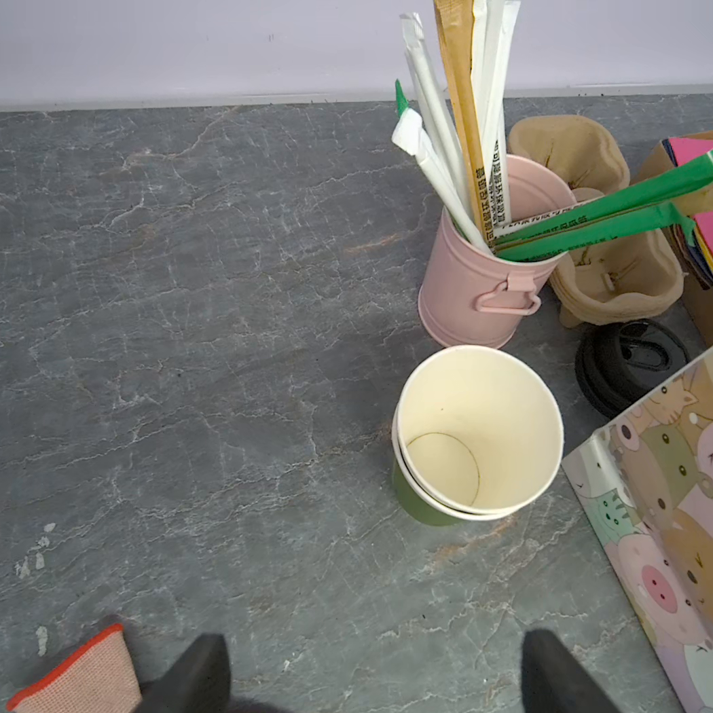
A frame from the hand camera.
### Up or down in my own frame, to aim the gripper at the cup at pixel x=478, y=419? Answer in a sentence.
Move the gripper down.

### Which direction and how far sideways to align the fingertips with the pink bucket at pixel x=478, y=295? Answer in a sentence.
I'd say 3.3 inches to the right.

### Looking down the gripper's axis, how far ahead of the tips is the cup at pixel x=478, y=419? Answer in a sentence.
That'd be 8.3 inches.

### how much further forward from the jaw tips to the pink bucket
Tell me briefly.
Around 10.5 inches forward.

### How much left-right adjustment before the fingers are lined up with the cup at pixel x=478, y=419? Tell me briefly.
3.1 inches to the right, more or less.

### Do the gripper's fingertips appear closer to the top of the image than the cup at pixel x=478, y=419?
No.

